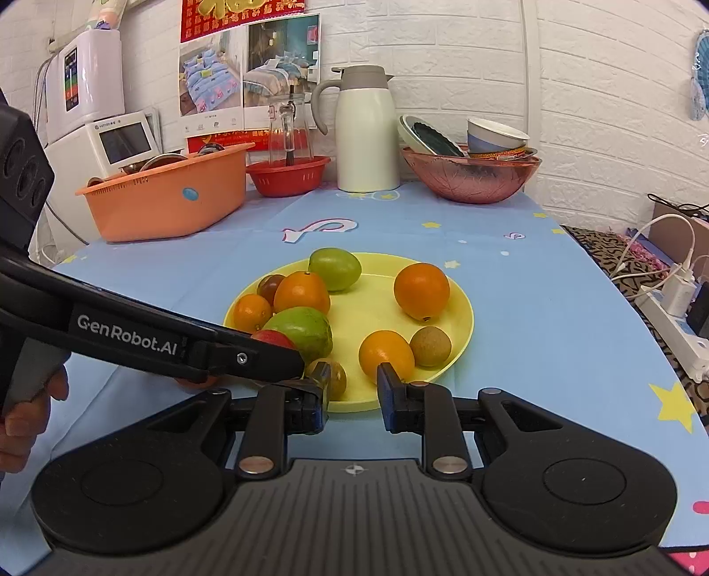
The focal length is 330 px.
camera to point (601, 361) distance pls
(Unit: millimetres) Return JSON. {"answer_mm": 188}
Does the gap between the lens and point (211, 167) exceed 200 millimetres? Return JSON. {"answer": true}
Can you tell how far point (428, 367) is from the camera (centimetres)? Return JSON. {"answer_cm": 19.7}
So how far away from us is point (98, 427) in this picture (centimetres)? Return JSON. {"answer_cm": 15.6}
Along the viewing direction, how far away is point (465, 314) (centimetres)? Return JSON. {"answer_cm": 22.5}
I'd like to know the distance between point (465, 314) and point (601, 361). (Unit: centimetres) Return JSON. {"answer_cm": 11.3}
